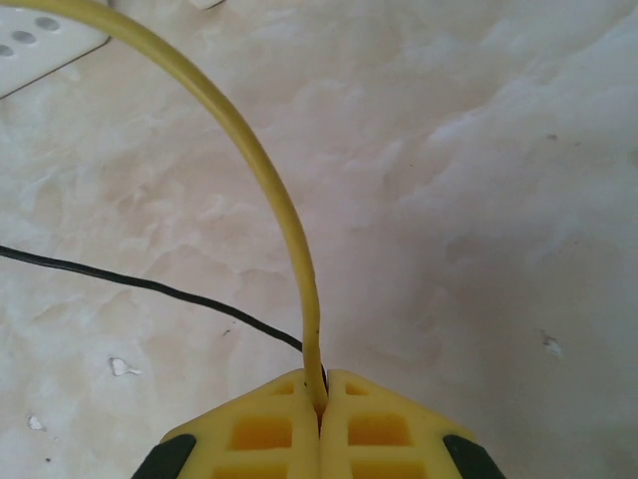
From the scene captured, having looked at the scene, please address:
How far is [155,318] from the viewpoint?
0.502 feet

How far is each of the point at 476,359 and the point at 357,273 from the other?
0.141 feet

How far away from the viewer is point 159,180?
163 millimetres

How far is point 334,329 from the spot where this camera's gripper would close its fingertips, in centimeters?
3.5

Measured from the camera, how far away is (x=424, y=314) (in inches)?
4.65

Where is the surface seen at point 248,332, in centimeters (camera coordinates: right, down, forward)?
(-2.5, 3.1, 13.8)

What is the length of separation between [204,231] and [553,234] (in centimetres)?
11.8

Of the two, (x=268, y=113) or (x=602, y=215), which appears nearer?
(x=602, y=215)

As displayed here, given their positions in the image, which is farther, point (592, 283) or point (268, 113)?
point (268, 113)

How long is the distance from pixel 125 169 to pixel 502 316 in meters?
0.159

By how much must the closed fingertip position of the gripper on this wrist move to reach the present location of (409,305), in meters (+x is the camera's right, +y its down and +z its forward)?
(0.027, -0.016, 0.027)

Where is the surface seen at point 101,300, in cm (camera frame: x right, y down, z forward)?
(-9.2, 2.4, 16.4)

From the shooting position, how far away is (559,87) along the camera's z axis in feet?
0.377

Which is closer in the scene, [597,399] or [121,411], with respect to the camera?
[597,399]

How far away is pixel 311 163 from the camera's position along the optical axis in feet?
0.458

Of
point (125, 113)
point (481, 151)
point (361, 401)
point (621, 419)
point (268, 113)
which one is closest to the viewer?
point (361, 401)

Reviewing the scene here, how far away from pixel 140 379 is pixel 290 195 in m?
0.092

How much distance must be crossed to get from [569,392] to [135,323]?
15.0 centimetres

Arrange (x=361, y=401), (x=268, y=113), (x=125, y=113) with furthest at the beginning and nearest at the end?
(x=125, y=113) → (x=268, y=113) → (x=361, y=401)

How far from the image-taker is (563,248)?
0.354ft

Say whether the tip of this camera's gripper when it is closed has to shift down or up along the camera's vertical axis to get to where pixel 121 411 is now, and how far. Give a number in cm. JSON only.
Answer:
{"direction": "down", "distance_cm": 3.0}

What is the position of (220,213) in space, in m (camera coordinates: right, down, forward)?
(-0.038, -0.012, 0.150)

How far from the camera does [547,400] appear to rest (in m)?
0.104

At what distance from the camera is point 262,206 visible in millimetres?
144

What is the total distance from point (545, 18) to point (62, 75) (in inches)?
8.47

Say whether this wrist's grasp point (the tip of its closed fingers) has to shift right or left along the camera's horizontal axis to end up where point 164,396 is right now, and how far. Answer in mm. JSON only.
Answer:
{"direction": "left", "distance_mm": 58}

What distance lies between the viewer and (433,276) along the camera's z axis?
0.391ft
